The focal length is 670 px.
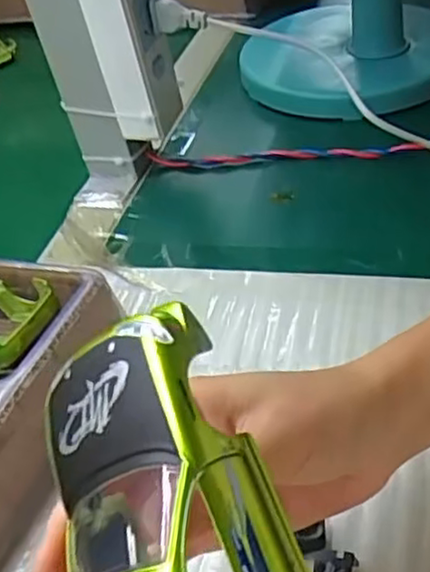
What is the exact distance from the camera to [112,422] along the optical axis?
0.547 ft

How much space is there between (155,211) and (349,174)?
144mm

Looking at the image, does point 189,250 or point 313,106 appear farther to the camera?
point 313,106

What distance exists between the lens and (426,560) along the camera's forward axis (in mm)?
264

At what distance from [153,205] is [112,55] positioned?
0.106 m

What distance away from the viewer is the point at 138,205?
1.661 feet

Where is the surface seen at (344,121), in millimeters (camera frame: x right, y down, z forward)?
(106, -132, 540)

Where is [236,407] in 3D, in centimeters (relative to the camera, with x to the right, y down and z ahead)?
(0.7, 4.0, 21.9)

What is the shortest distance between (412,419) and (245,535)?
4.74 inches

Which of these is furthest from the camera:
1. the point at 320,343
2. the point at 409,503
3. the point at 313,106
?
the point at 313,106

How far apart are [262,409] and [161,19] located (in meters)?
0.330

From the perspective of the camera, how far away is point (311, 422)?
209 millimetres

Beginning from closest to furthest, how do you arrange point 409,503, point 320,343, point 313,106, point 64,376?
1. point 64,376
2. point 409,503
3. point 320,343
4. point 313,106

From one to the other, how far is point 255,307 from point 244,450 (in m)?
0.231

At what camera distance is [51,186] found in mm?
1145

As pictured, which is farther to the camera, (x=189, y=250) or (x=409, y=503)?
(x=189, y=250)

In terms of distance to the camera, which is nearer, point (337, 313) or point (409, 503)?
point (409, 503)

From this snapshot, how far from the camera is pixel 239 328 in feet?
1.266

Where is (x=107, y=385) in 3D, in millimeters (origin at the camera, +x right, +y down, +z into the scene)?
(-26, 25, 170)

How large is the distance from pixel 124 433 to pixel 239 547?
3.8 centimetres

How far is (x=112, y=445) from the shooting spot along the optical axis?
165 mm

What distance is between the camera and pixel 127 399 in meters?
0.165

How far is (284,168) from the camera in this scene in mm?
505
